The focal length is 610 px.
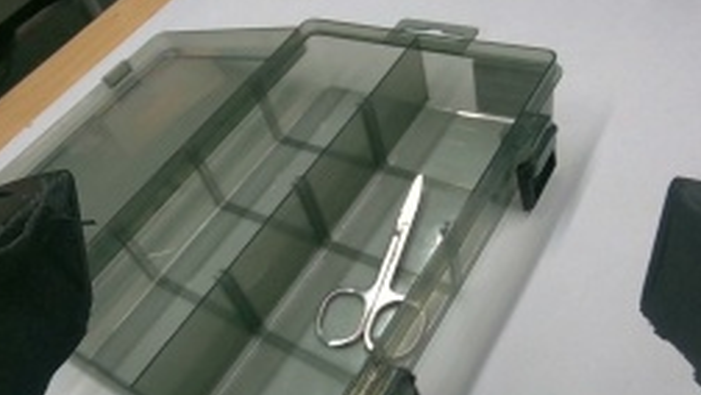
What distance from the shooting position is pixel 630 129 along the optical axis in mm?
268

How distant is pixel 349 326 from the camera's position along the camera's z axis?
230mm

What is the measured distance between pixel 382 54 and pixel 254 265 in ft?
0.425

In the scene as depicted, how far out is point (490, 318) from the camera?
0.221 metres

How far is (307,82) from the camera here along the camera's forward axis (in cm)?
32.5

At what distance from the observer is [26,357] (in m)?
0.074

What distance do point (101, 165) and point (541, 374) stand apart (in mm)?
252

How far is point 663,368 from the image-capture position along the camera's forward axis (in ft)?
0.639

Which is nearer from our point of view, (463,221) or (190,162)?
(463,221)

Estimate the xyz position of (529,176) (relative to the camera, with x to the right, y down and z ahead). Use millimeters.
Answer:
(68, -8, 233)

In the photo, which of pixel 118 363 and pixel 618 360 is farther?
pixel 118 363

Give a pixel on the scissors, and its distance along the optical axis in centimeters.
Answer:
(379,293), 23.7 centimeters

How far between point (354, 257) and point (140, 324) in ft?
0.316

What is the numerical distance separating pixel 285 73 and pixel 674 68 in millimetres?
184

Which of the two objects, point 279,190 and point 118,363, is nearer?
point 118,363

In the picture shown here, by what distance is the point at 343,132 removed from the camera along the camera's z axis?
0.822ft

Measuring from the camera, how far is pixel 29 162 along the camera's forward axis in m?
0.351

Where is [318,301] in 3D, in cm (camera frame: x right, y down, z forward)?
(-1.3, 4.2, 24.2)
